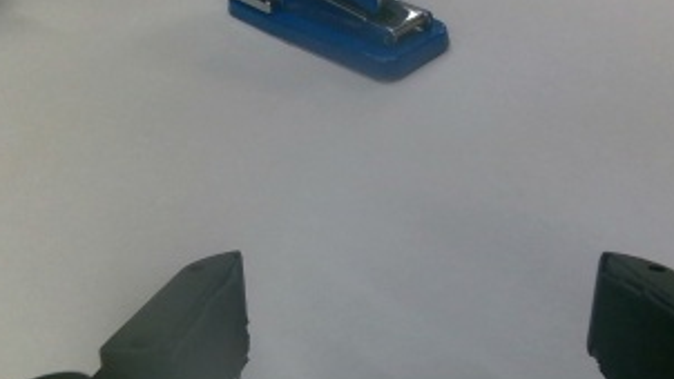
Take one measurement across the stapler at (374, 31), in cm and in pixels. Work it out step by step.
True size ≈ 9.7 cm
Endpoints: (266, 31), (447, 31)
Apparent size = 447 − 266 = 181 px
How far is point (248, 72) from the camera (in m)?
0.239
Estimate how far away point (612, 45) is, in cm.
23.4
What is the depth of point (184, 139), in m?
0.208
